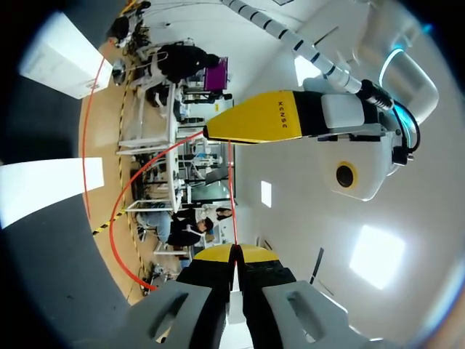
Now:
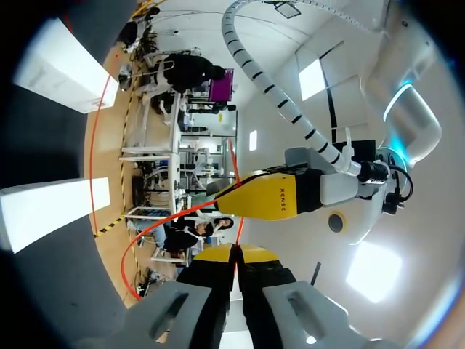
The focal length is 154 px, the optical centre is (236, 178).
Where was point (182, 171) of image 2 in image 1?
[180, 162]
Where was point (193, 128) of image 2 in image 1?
[190, 119]
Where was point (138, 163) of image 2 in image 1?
[136, 156]
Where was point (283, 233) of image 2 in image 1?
[285, 220]
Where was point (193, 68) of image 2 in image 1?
[187, 57]
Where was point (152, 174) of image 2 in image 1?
[150, 166]
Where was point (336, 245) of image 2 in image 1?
[340, 228]
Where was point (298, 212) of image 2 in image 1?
[303, 134]
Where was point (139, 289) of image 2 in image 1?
[144, 283]
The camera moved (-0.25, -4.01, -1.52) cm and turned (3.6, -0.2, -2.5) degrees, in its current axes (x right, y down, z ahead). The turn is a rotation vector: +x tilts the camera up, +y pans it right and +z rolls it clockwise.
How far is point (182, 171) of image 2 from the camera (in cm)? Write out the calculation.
Same point in image 1: (180, 162)
Lens distortion: small
With the camera's turn undone = (180, 162) rotated by (-3.6, 0.2, 2.5) degrees = (181, 169)
Shift in y = 169 - 171 = -2 px, too small to triangulate
Estimated depth ~ 281.6 cm
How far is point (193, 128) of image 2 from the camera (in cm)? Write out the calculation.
Same point in image 1: (190, 119)
Lens distortion: small
With the camera's turn undone = (190, 119) rotated by (-3.6, 0.2, 2.5) degrees = (194, 128)
Shift in x = 194 - 193 = 1 px, too small to triangulate
Estimated depth ~ 486.3 cm
